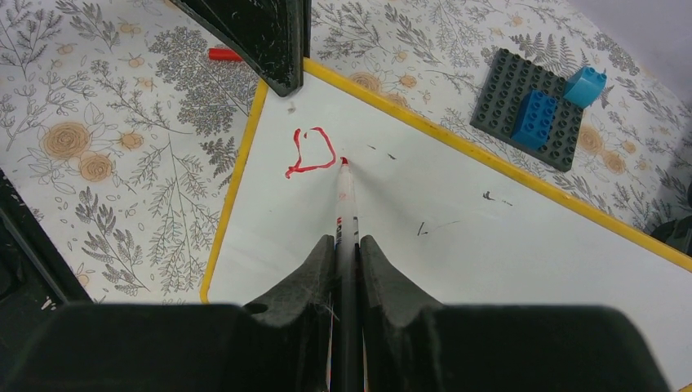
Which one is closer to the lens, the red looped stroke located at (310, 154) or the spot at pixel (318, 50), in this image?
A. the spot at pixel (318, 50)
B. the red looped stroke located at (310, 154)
B.
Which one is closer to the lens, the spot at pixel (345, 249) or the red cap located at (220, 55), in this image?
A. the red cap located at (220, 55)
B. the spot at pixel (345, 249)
B.
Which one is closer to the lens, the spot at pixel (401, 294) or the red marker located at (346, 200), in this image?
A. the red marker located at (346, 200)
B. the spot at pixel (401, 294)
B.
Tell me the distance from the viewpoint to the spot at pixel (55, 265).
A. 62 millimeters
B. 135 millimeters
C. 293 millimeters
C.
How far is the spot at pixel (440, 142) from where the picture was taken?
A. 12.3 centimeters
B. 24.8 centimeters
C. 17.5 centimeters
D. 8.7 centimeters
C.
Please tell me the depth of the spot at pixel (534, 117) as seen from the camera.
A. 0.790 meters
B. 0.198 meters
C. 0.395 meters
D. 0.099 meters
C.
